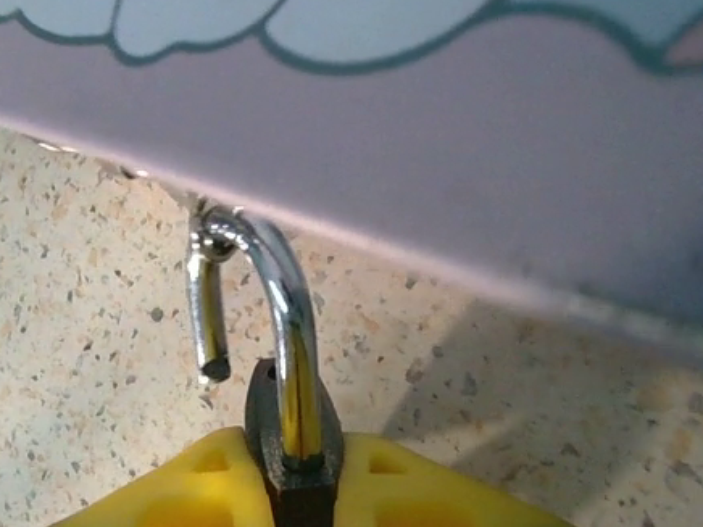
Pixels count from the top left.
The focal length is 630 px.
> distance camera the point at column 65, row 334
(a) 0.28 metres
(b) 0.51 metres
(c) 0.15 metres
c
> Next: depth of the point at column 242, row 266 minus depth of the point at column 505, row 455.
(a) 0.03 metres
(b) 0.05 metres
a
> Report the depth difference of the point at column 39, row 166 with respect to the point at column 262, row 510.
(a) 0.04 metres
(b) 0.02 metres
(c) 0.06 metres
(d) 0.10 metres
d
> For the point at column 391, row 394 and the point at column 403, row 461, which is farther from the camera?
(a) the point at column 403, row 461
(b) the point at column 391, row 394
b
